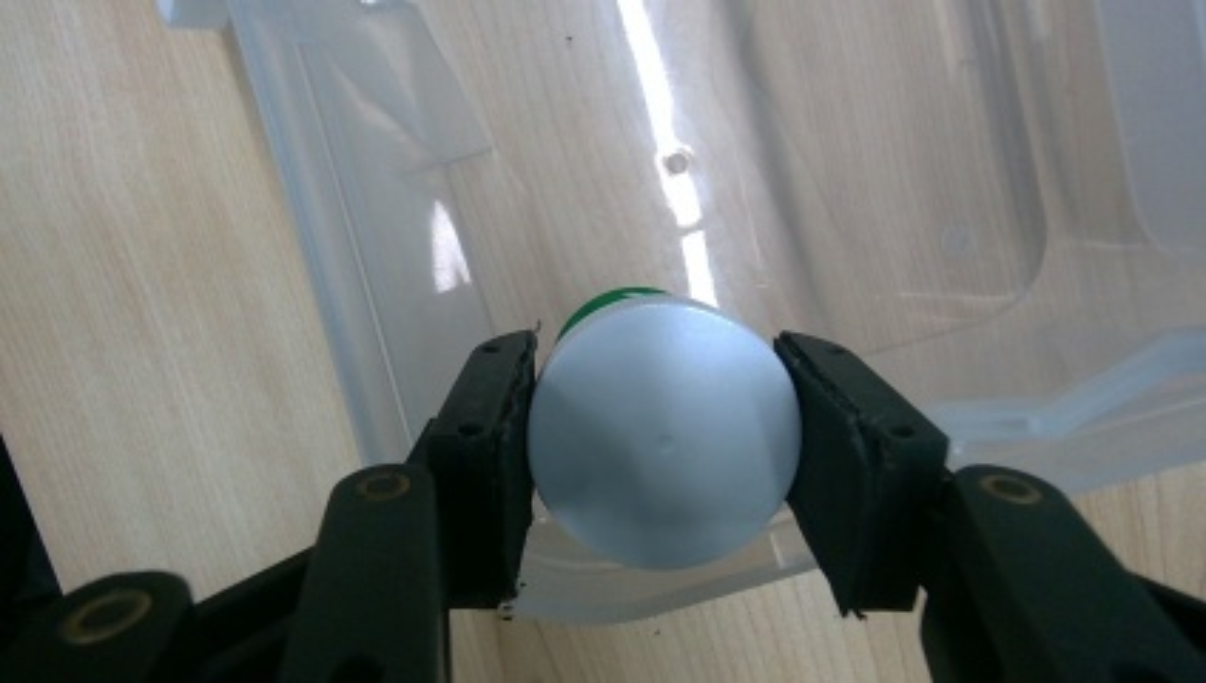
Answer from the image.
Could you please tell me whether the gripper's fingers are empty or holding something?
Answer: Holding something
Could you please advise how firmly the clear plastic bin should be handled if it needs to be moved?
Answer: Gently, holding it by the rim
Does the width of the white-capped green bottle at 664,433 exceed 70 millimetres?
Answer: no
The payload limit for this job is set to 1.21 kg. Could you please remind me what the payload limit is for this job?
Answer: The payload limit for this job is 1.21 kg.
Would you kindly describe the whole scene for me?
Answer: A black two-fingered gripper is seen from above with a round, pale-topped object between its fingers. Below it is a clear plastic container resting on a light wood-grain surface. A little green shows along the far edge of the round object.
